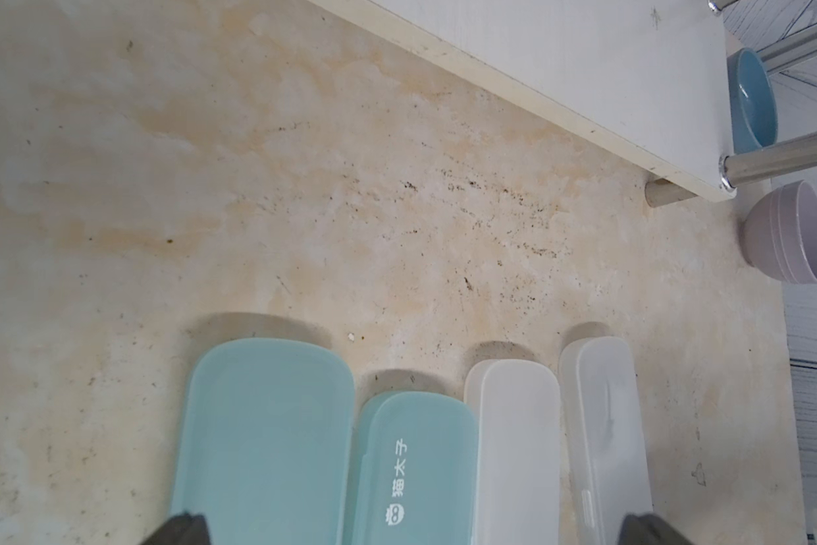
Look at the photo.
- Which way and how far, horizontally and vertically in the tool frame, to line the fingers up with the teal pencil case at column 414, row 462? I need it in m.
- Right by 0.007 m and down by 0.093 m.
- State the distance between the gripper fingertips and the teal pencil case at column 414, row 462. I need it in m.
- 0.136 m.
